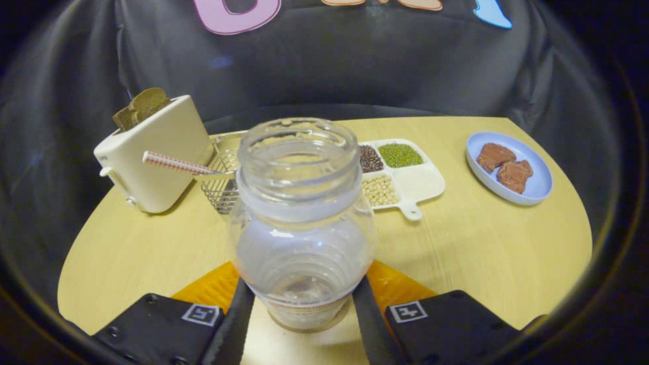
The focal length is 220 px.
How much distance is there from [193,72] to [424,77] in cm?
73.6

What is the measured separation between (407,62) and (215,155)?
1.903ft

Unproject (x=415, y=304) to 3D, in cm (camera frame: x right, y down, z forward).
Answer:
(4.1, 6.1, 7.4)

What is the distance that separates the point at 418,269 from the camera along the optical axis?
20.3cm

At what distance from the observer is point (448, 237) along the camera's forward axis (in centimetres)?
22.7

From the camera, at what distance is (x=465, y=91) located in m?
0.495

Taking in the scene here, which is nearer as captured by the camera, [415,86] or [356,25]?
[356,25]

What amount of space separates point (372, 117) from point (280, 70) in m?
0.326

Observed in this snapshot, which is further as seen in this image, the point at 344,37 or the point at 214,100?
the point at 214,100

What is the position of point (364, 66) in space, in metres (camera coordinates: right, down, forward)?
(0.120, -0.366, 0.513)

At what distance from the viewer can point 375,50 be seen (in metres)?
0.471

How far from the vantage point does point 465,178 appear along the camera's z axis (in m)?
0.299

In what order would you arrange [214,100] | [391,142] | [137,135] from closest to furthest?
[137,135]
[391,142]
[214,100]

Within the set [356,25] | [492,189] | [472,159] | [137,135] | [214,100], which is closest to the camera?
[137,135]

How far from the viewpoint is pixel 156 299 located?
60 millimetres

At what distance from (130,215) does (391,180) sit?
1.647ft

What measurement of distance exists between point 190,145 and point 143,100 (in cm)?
14.7

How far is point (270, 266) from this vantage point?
8.3cm

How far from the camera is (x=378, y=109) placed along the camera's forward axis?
0.605m

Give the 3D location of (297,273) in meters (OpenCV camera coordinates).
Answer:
(-0.010, 0.044, 0.083)

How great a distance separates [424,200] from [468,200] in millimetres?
73

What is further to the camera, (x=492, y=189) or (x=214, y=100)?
(x=214, y=100)

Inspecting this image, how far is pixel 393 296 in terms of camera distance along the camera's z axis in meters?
0.090
